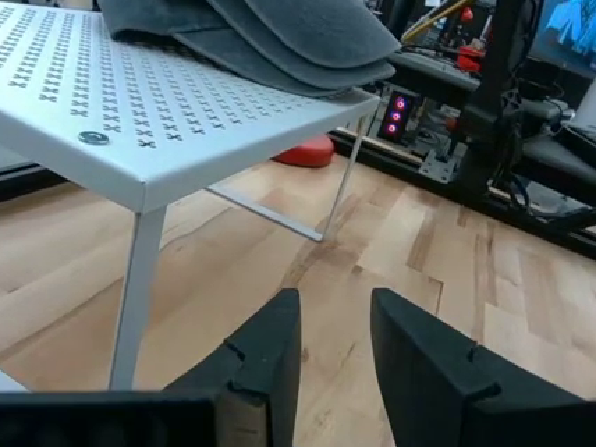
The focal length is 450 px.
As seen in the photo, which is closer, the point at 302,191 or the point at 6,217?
the point at 6,217

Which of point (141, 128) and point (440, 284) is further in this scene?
point (440, 284)

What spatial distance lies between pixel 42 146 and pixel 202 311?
0.200 metres

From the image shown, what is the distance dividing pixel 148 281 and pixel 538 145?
44.49 inches

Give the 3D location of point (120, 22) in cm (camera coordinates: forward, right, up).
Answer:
(30.0, -11.9, 13.4)

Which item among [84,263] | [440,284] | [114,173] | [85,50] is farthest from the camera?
[440,284]

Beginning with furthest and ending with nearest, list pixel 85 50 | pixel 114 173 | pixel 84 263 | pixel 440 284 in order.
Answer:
pixel 440 284 → pixel 84 263 → pixel 85 50 → pixel 114 173

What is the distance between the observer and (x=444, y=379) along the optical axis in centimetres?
6.4

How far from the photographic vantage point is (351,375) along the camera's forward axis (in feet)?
1.027

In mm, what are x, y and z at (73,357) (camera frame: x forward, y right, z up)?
(268, -135, -80)

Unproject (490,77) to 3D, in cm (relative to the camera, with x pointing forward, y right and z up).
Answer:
(63.8, 27.3, 20.7)

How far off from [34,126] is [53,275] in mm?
210

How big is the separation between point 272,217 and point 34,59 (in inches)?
12.28

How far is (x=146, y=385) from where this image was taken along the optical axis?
0.257 m

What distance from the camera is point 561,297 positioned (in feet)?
1.805

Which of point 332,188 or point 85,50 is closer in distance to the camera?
point 85,50

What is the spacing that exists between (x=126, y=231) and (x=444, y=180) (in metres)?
0.536

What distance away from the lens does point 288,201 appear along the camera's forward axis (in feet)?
1.822

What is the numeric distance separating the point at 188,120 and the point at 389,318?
0.146 meters

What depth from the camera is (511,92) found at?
64.6 centimetres

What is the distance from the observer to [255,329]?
0.267 feet

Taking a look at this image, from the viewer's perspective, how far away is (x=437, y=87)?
1.038 meters

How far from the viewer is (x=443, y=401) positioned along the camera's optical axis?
6.5cm
